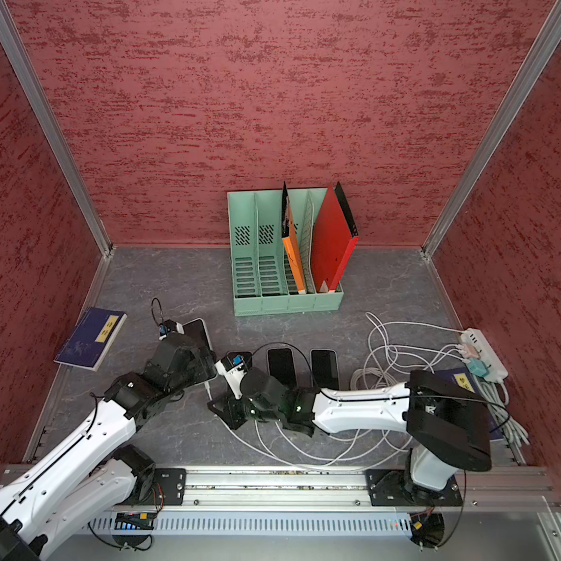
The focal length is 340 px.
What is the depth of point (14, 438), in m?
0.81
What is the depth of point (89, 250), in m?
1.18
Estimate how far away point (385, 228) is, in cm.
120.5
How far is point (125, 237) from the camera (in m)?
1.24
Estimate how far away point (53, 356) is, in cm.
95.0
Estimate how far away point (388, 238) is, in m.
1.24
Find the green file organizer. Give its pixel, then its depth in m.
(264, 283), 1.128 m
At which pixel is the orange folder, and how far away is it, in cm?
(288, 236), 82.9 cm
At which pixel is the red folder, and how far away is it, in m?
(332, 257), 0.925 m
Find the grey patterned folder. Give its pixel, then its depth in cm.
(308, 211), 104.9 cm
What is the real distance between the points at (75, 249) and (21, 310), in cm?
30.2
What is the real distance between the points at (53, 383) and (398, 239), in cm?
122.4
